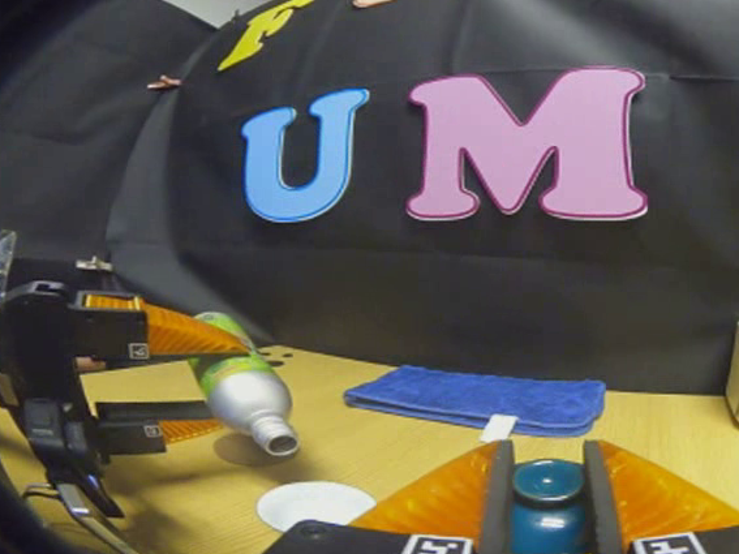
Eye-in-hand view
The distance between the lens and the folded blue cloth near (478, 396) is 48.3 centimetres.
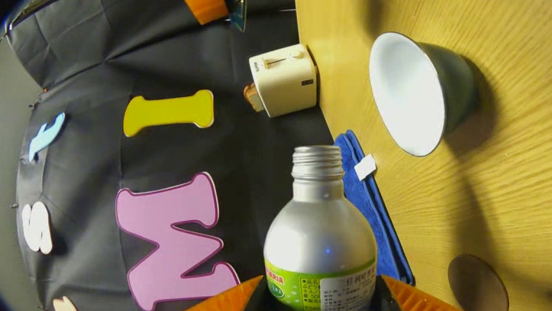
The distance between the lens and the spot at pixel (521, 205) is 9.0 centimetres.
